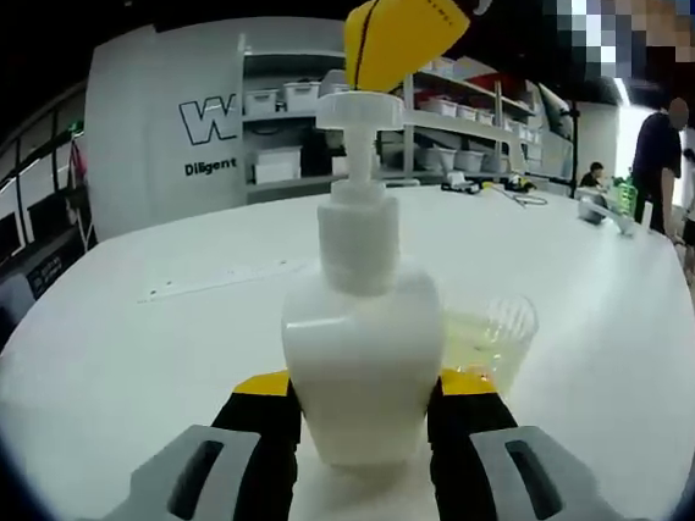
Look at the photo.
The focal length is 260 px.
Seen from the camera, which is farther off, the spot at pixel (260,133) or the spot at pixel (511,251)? the spot at pixel (260,133)
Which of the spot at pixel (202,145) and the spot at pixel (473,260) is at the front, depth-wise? the spot at pixel (473,260)
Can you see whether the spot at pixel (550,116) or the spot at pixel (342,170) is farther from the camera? the spot at pixel (342,170)
